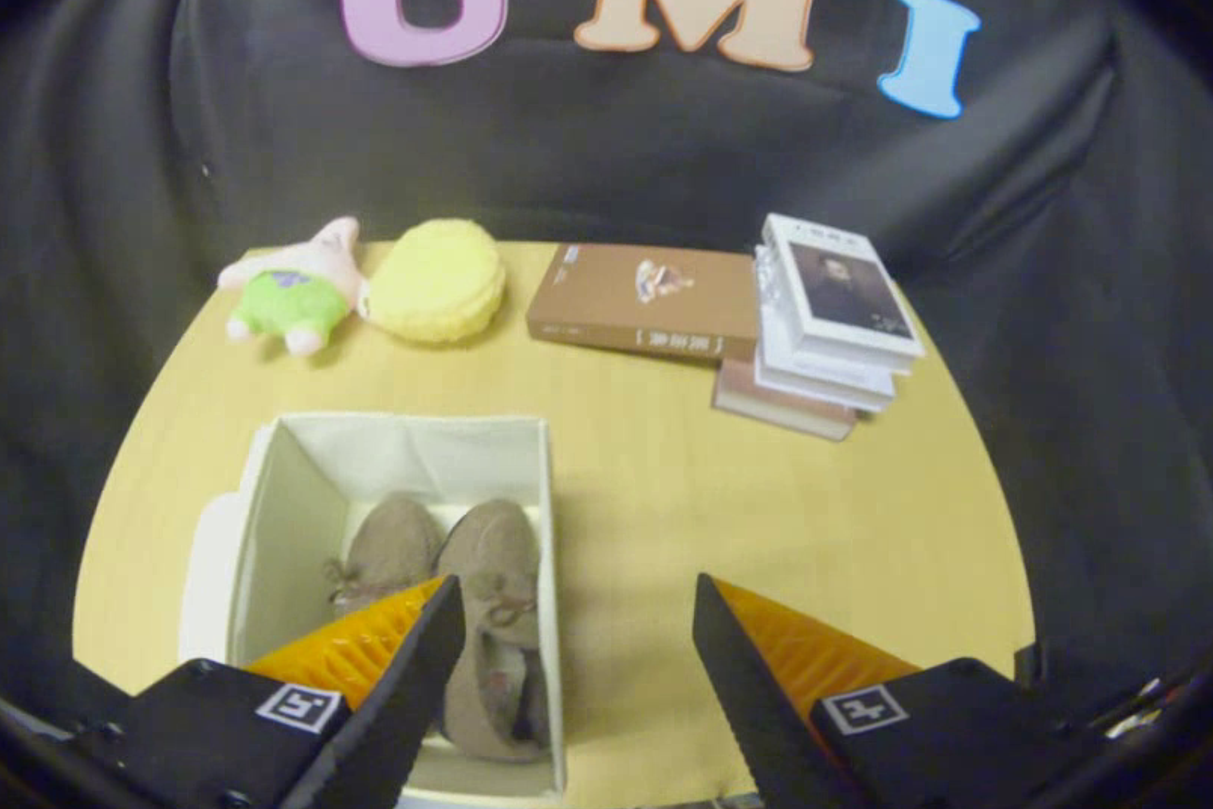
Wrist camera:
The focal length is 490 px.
How about the brown book seen at (x=657, y=301), does it exceed 56 centimetres across? Reply YES or NO.
NO

What's the spatial distance between the brown book seen at (x=657, y=301) and the storage box seen at (x=328, y=462) in cm?
40.2 centimetres

